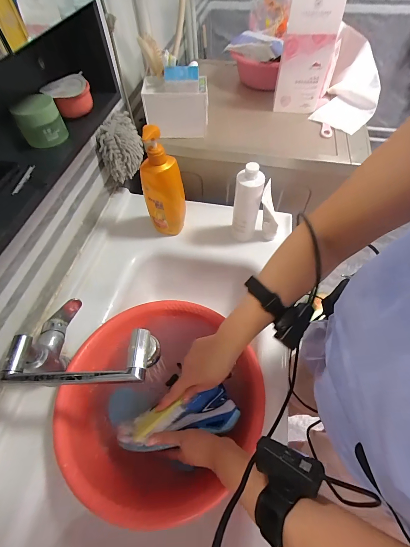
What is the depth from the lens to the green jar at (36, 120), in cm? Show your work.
Opposite edges: (28, 96), (52, 147)
Physical size across the view ~ 8.6 cm
Size in pixels = sqrt((52 - 28)**2 + (147 - 96)**2) = 56 px
Focal length ~ 260 px
Distance = focal length * physical size / size in pixels = 260 * 8.6 / 56 = 39.9 cm
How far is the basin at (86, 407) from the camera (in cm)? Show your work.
Opposite edges: (161, 300), (161, 529)
Physical size across the view ~ 42.5 cm
Size in pixels = 529 - 300 = 229 px
Distance = focal length * physical size / size in pixels = 260 * 42.5 / 229 = 48.3 cm
